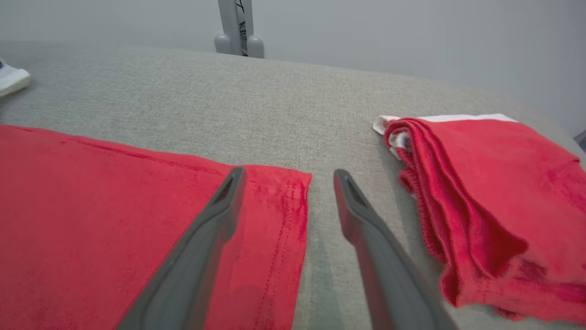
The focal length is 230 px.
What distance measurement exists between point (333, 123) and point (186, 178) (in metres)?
0.127

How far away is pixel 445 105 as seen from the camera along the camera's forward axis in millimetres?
237

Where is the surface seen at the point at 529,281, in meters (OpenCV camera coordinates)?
(0.117, 0.059, 0.103)

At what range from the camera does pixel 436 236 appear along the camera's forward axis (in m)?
0.124

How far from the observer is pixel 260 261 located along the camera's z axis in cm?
12.7

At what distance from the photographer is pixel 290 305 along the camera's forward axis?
11.7cm

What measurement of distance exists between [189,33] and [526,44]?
2.460 feet

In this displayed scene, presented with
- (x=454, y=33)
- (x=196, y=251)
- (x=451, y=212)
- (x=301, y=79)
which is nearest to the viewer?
(x=196, y=251)

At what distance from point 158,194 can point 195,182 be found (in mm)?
24

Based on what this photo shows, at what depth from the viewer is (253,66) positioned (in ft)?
0.827

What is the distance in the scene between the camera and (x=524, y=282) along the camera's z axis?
4.05 inches

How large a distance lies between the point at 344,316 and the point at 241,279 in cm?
5.8

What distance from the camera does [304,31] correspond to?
0.501 metres

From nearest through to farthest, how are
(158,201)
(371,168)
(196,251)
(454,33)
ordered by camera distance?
(196,251) → (158,201) → (371,168) → (454,33)

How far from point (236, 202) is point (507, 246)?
12.0cm

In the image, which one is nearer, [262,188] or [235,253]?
[235,253]

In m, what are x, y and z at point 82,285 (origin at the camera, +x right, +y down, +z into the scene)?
(-0.110, 0.065, 0.112)

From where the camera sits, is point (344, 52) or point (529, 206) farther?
point (344, 52)

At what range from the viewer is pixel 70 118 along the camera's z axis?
0.607 feet

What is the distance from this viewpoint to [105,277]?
0.115 m

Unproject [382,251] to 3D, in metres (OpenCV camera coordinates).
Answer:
(0.028, 0.028, 0.068)

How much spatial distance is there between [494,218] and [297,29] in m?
0.521

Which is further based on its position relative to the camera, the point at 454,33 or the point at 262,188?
the point at 454,33
